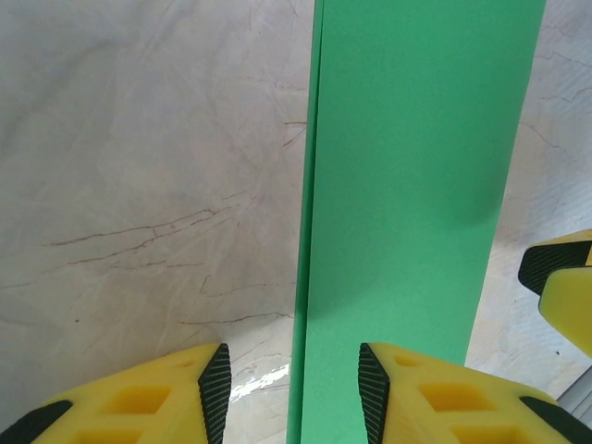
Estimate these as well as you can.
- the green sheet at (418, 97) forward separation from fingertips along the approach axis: 1.8 inches
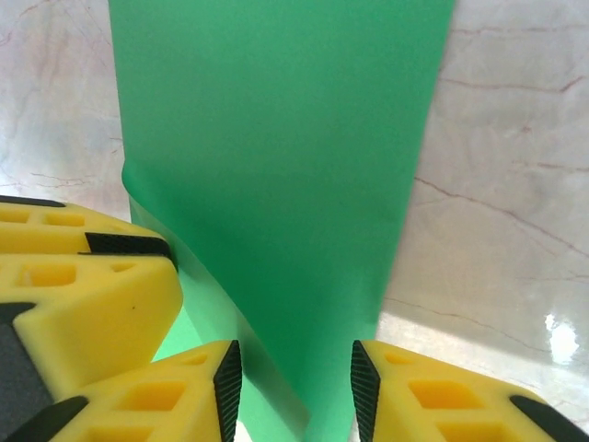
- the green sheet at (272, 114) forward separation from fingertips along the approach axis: 1.3 inches
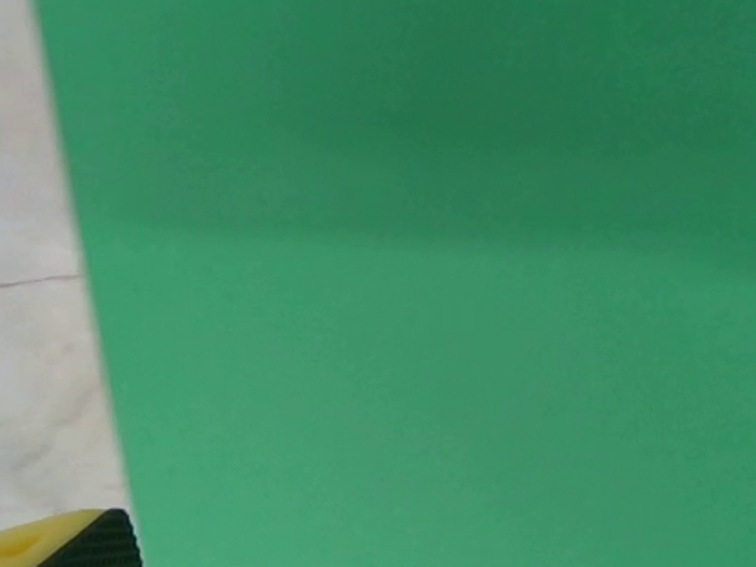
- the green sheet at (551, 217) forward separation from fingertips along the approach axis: 2.3 inches
